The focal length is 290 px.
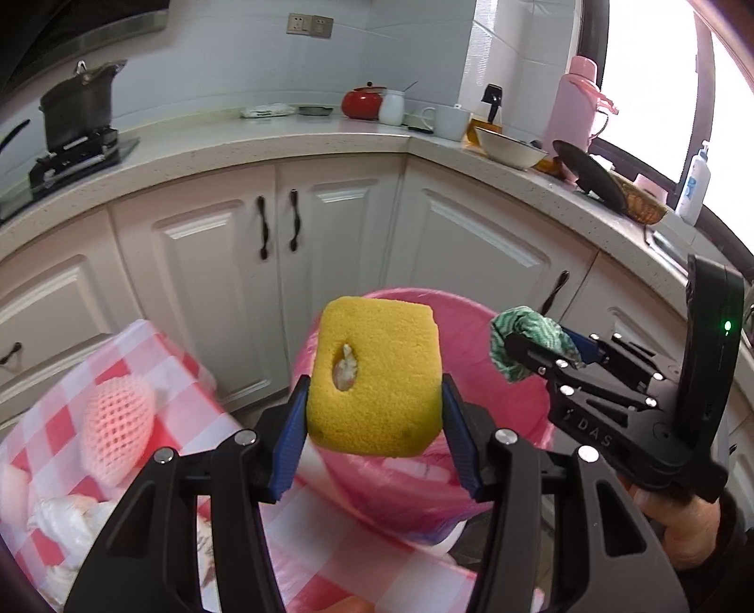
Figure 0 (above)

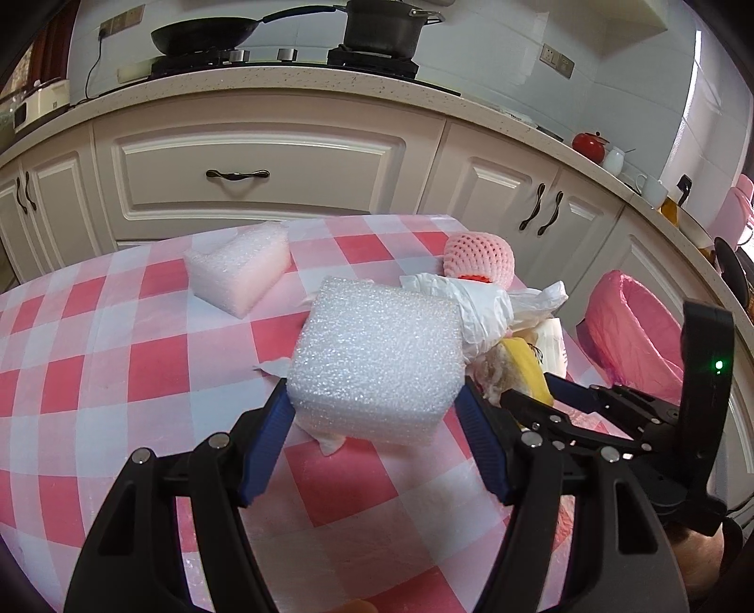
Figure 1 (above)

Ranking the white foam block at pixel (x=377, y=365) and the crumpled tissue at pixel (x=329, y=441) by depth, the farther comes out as the crumpled tissue.
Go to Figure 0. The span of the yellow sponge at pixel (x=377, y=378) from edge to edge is 52 mm.
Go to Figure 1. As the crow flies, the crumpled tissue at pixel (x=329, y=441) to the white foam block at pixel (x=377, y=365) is 89 mm.
